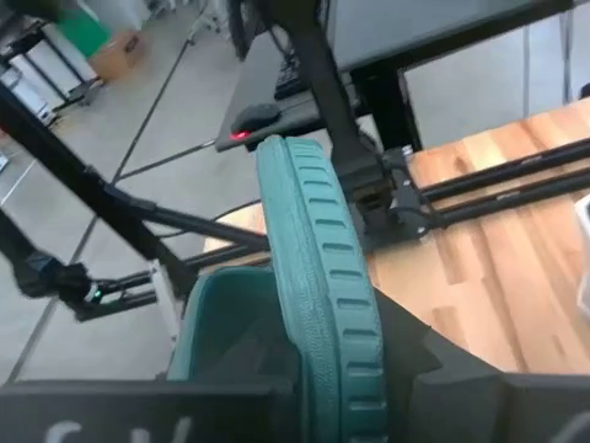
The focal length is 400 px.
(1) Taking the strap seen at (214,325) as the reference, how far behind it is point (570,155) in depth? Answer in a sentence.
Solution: Point (570,155) sits deeper in the scene than the strap seen at (214,325), by 42 cm.
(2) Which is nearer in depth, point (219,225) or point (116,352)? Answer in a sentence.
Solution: Between point (219,225) and point (116,352), the one that comes first in depth is point (219,225).
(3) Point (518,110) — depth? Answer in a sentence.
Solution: The distance from the camera to point (518,110) comes out to 194 cm.
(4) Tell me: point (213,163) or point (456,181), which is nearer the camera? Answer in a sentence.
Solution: In the depth comparison of point (213,163) and point (456,181), the closer one is point (456,181).
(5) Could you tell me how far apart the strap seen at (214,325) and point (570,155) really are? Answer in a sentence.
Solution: The strap seen at (214,325) and point (570,155) are 62 cm apart.
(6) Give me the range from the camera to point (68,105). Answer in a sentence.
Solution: In camera coordinates, point (68,105) has a depth of 537 cm.
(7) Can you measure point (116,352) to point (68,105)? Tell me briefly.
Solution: Straight-line distance, point (116,352) to point (68,105): 469 cm.
